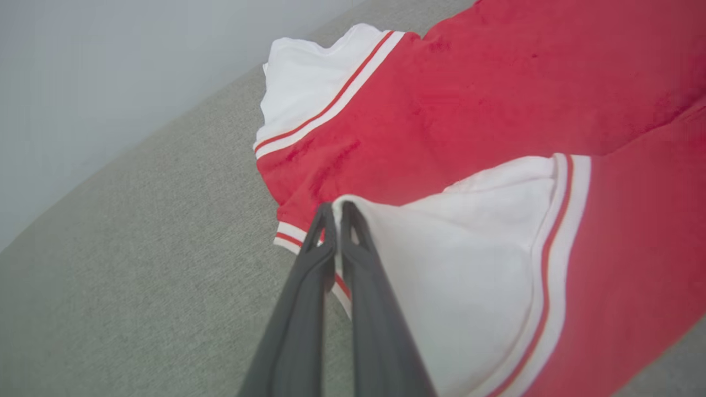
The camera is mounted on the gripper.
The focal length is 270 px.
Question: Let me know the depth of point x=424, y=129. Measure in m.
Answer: 0.208m

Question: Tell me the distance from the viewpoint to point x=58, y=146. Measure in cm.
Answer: 39.0cm

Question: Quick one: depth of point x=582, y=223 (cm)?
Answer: 15.0cm

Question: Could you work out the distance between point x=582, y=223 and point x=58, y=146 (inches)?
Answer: 24.9in

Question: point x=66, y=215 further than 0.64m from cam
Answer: no

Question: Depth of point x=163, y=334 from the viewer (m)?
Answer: 0.175m

